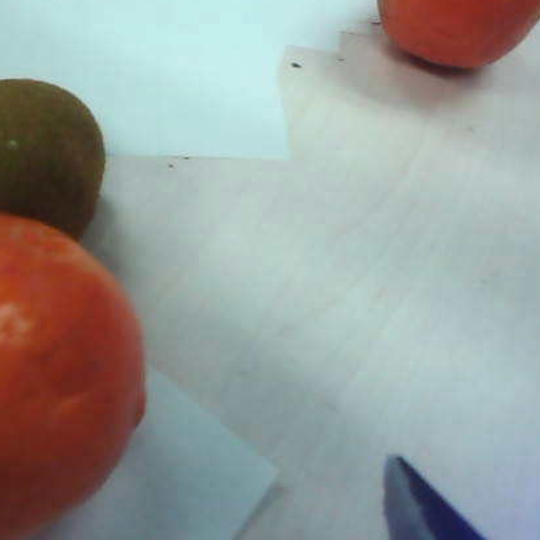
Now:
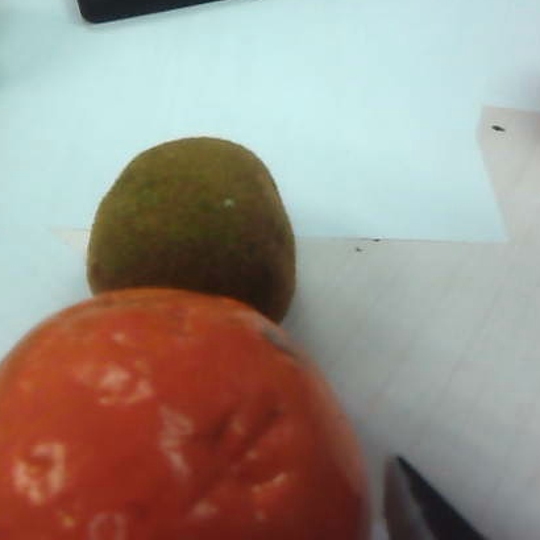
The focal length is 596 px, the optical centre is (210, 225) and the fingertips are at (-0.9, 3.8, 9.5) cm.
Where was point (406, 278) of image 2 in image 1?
[206, 188]
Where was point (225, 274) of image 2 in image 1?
[26, 200]
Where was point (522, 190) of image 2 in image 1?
[307, 117]
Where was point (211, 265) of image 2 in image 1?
[11, 193]
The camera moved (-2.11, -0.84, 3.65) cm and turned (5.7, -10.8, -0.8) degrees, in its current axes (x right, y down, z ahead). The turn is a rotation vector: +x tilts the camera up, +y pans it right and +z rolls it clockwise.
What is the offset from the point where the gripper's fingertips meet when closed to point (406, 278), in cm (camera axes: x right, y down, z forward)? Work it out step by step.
Match in image 1: (206, 188)
Lens distortion: small
Without the rotation = (206, 188) rotated by (-5.7, 10.8, 0.8) degrees = (320, 248)
Shift in x = 320 - 406 = -86 px
Pixels from centre = 320 - 210 = 110 px
Depth = (focal length × move right - pixels from centre × move ahead) / shift = (596 × (-2.11) - 110 × 3.65) / (-86) = (-1257.56 - 401.5) / (-86) = -1659.06 / (-86) = 19.3 cm
Right of the camera = (x - centre x) × depth / focal length = (406 - 210) × 19.3 / 596 = 6.3 cm
Down from the camera = (y - centre y) × depth / focal length = (278 - 225) × 19.3 / 596 = 1.7 cm
Offset = (right, down, depth) - fingertips = (6.3, 1.7, 19.3) - (-0.9, 3.8, 9.5) = (7.2, -2.1, 9.8) cm
Would closing now pinch that exact spot? no
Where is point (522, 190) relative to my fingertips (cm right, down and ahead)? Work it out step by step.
Match in image 1: (307, 117)
Lens distortion: small
Without the rotation = (307, 117) rotated by (-5.7, 10.8, 0.8) degrees = (427, 176)
Shift in x = 427 - 522 = -95 px
Pixels from centre = 427 - 210 = 217 px
Depth = (focal length × move right - pixels from centre × move ahead) / shift = (596 × (-2.11) - 217 × 3.65) / (-95) = (-1257.56 - 792.05) / (-95) = -2049.61 / (-95) = 21.6 cm
Right of the camera = (x - centre x) × depth / focal length = (522 - 210) × 21.6 / 596 = 11.3 cm
Down from the camera = (y - centre y) × depth / focal length = (190 - 225) × 21.6 / 596 = -1.3 cm
Offset = (right, down, depth) - fingertips = (11.3, -1.3, 21.6) - (-0.9, 3.8, 9.5) = (12.2, -5.1, 12.1) cm
Would closing now pinch that exact spot? no
